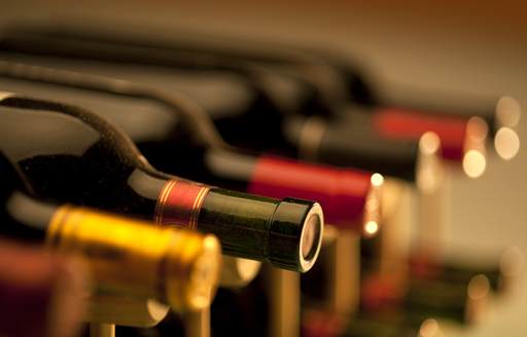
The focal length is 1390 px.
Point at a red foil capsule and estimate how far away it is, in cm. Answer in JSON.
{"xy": [324, 189], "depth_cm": 57.4}
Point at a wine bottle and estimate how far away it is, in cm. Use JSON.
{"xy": [419, 105], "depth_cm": 79.5}
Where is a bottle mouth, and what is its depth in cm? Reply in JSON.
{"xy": [311, 237], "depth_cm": 51.3}
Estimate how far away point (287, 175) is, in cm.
57.5
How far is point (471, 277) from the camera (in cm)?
85.9
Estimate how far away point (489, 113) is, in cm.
79.1
